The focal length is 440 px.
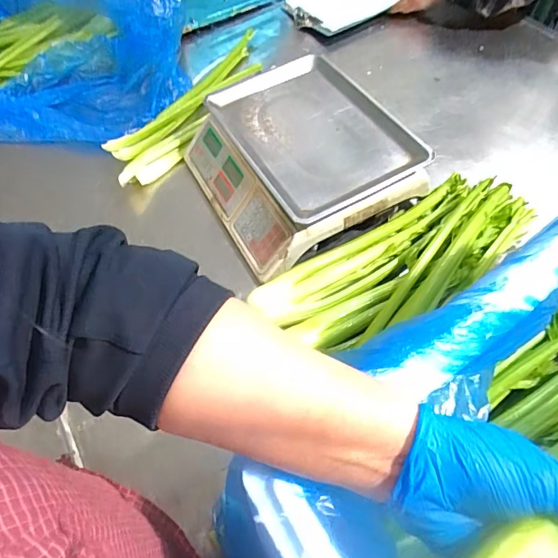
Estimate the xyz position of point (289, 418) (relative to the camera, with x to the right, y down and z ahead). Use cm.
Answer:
(0.6, 7.5, 24.0)

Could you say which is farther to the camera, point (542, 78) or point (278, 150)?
point (542, 78)

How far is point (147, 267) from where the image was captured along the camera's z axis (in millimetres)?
260

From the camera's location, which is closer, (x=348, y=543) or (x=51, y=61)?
(x=348, y=543)

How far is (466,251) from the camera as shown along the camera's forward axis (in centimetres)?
62.0

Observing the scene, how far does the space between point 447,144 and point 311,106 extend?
0.26 m

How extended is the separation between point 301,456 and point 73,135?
85.7cm

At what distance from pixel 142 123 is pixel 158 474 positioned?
25.47 inches

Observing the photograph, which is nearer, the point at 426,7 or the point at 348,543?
the point at 348,543

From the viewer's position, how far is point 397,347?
0.33 m

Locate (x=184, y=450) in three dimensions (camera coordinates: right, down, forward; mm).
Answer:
(-122, 220, 571)

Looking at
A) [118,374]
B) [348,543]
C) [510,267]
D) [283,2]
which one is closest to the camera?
[118,374]

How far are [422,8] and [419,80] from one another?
0.671ft

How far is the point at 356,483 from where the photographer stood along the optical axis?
250mm

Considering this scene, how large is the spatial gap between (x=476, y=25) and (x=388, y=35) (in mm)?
197

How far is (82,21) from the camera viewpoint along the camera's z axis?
995mm

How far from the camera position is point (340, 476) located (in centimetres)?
24.9

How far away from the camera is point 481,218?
62.7 cm

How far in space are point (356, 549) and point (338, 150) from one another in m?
0.57

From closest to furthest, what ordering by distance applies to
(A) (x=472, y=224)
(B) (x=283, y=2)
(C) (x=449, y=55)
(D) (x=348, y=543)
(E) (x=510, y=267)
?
(D) (x=348, y=543) → (E) (x=510, y=267) → (A) (x=472, y=224) → (C) (x=449, y=55) → (B) (x=283, y=2)

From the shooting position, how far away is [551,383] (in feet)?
1.41

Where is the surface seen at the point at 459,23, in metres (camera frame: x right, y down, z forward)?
(0.413, -0.586, 1.019)

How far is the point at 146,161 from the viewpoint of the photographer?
0.84 meters
